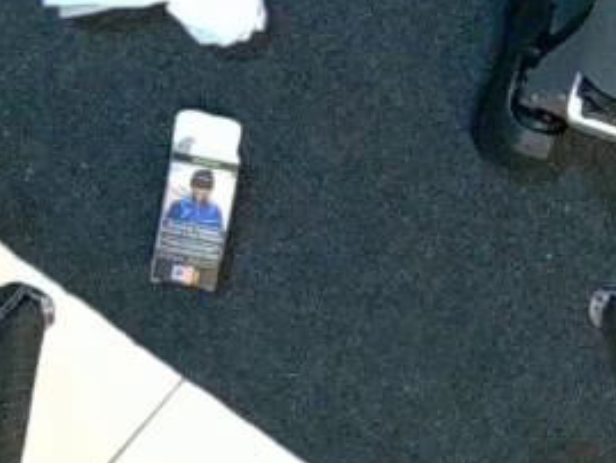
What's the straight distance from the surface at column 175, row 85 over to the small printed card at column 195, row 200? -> 8.1 cm
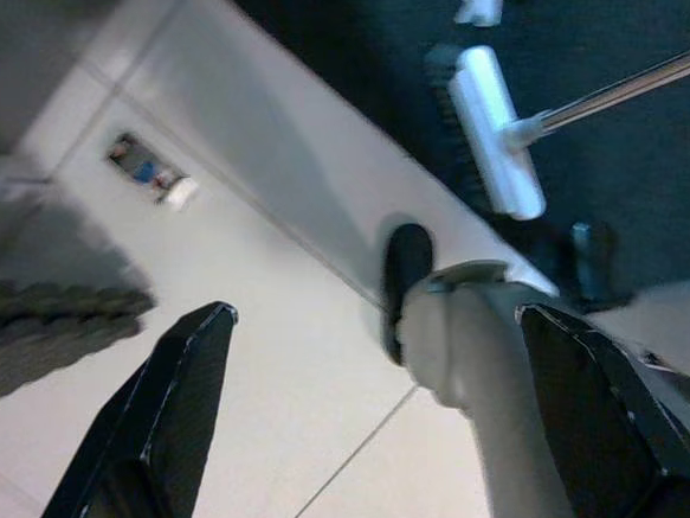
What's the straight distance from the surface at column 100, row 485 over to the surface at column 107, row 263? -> 70.3 cm
